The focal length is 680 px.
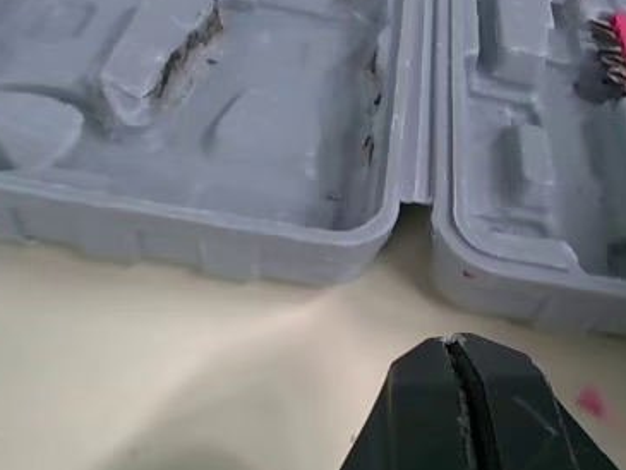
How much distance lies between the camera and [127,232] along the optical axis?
144mm

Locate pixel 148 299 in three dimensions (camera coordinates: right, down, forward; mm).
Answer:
(-34, 14, 146)

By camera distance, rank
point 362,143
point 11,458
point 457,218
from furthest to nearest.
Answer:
point 362,143, point 457,218, point 11,458

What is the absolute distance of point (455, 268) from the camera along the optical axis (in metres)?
0.142

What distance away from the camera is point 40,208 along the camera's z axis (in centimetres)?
14.2

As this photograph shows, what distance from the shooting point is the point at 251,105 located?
0.191 meters

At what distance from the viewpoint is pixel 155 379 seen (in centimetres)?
13.4

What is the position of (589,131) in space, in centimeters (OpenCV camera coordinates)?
(8.2, -3.1, 19.4)

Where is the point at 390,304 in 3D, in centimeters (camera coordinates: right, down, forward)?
(1.8, 1.6, 15.0)

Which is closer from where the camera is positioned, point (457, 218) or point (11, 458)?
point (11, 458)

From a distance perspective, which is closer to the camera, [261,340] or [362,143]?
[261,340]

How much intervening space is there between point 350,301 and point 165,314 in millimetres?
39

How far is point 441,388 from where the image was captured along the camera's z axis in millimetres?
75

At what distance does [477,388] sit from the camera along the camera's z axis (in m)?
0.074

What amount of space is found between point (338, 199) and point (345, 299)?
0.088 ft

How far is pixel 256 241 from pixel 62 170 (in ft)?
0.152

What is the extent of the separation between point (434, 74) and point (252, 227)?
8.1 centimetres

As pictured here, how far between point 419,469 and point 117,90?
0.144 meters

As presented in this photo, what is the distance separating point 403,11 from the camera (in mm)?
210

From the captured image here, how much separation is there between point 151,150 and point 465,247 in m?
0.082

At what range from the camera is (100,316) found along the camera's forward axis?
5.60 inches

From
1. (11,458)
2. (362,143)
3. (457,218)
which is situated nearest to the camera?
(11,458)

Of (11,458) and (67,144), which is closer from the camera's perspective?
(11,458)
